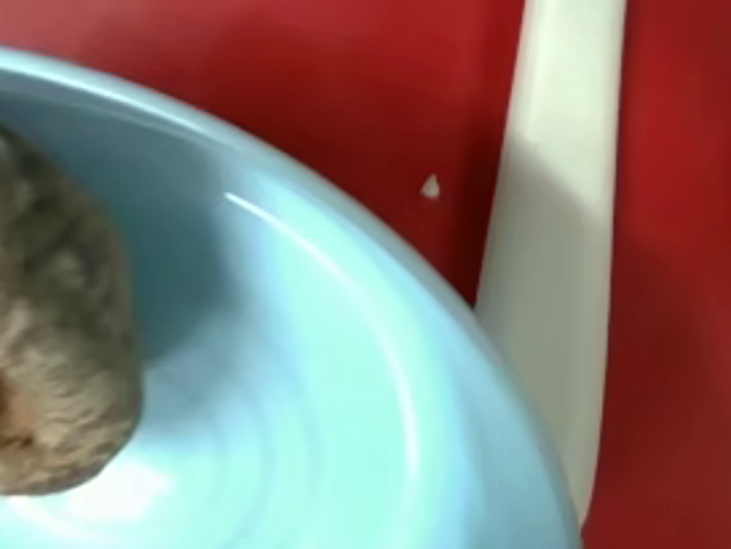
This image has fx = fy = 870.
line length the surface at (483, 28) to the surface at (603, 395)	2.1 in.
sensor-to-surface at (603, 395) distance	4.9 in.
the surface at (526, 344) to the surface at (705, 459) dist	1.6 in.
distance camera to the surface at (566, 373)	4.8 in.
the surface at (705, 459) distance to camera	5.3 in.
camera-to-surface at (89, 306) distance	4.1 in.
